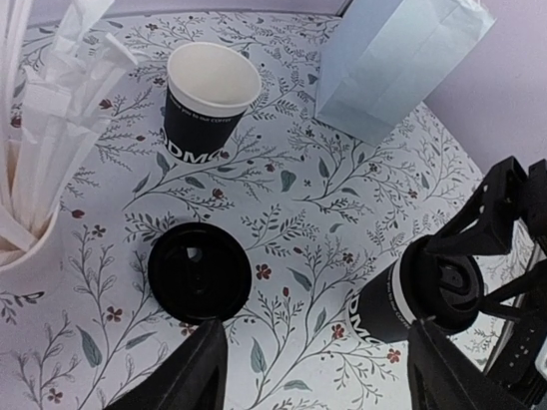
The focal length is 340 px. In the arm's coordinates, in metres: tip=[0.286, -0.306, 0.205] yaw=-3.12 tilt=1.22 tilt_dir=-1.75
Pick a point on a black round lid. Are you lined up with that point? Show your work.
Black round lid: pixel (198, 265)
Going straight down, the gripper lands at: (197, 375)
Error right in the image ~ -0.015 m
Error up in the image ~ 0.094 m
Image right, in the arm's axes = (cos(yaw), sin(yaw)) = (cos(-3.12), sin(-3.12)) = (-1.000, -0.022)
Image up, in the arm's axes = (-sin(yaw), cos(yaw)) = (0.022, -1.000)
Move = error right * image right + error up * image up = -0.015 * (-1.000, -0.022) + 0.094 * (0.022, -1.000) = (0.017, -0.094) m
Goal = tip + move = (0.286, -0.306) + (0.017, -0.094) = (0.303, -0.400) m
Length of the move = sqrt(0.017**2 + (-0.094)**2) = 0.096 m
Lined up (within 0.02 m)? 0.096 >= 0.02, so no
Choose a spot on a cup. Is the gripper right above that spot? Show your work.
Cup: pixel (214, 81)
Going straight down, the gripper lands at: (197, 375)
Error right in the image ~ -0.053 m (measured in the arm's xy plane; from this camera angle, the point appears right of the landing spot)
Error up in the image ~ 0.254 m
Image right, in the arm's axes = (cos(yaw), sin(yaw)) = (cos(-3.12), sin(-3.12)) = (-1.000, -0.022)
Image up, in the arm's axes = (-sin(yaw), cos(yaw)) = (0.022, -1.000)
Move = error right * image right + error up * image up = -0.053 * (-1.000, -0.022) + 0.254 * (0.022, -1.000) = (0.059, -0.253) m
Goal = tip + move = (0.286, -0.306) + (0.059, -0.253) = (0.345, -0.559) m
Length of the move = sqrt(0.059**2 + (-0.253)**2) = 0.260 m
Lined up (within 0.02 m)? 0.260 >= 0.02, so no
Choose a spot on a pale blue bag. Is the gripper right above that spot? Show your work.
Pale blue bag: pixel (411, 25)
Going straight down, the gripper lands at: (197, 375)
Error right in the image ~ 0.128 m
Error up in the image ~ 0.347 m
Image right, in the arm's axes = (cos(yaw), sin(yaw)) = (cos(-3.12), sin(-3.12)) = (-1.000, -0.022)
Image up, in the arm's axes = (-sin(yaw), cos(yaw)) = (0.022, -1.000)
Move = error right * image right + error up * image up = 0.128 * (-1.000, -0.022) + 0.347 * (0.022, -1.000) = (-0.120, -0.350) m
Goal = tip + move = (0.286, -0.306) + (-0.120, -0.350) = (0.166, -0.656) m
Length of the move = sqrt((-0.120)**2 + (-0.350)**2) = 0.370 m
Lined up (within 0.02 m)? 0.370 >= 0.02, so no
